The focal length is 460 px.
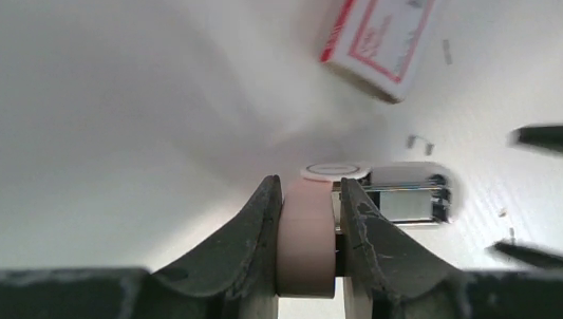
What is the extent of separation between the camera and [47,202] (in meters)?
0.149

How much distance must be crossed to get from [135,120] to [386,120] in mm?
105

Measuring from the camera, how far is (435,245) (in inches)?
8.80

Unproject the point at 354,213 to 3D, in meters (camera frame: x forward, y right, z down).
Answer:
(0.109, 0.018, 0.013)

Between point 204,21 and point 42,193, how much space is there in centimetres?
7.7

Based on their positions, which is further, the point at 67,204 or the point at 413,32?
the point at 413,32

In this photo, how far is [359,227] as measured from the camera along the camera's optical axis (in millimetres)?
100

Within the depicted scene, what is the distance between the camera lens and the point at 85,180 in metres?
0.152

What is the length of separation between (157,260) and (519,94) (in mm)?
200

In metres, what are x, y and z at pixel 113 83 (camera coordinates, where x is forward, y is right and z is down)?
(0.152, -0.054, -0.025)

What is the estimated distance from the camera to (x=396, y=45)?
6.99 inches

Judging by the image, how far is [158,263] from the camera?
0.545 feet

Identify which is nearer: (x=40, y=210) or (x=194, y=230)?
(x=40, y=210)

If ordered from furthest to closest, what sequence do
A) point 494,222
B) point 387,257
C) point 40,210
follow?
point 494,222, point 40,210, point 387,257

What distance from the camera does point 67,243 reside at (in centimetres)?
15.3

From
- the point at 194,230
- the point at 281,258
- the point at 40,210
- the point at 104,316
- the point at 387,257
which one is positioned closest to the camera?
the point at 104,316

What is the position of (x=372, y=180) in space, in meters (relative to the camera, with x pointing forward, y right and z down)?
(0.190, 0.038, 0.008)

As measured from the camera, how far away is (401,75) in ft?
0.593

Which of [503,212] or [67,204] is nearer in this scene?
[67,204]

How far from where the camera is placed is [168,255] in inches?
6.58

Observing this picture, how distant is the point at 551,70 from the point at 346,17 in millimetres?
150

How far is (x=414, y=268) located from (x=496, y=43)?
19.1 centimetres

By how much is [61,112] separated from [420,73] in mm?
148
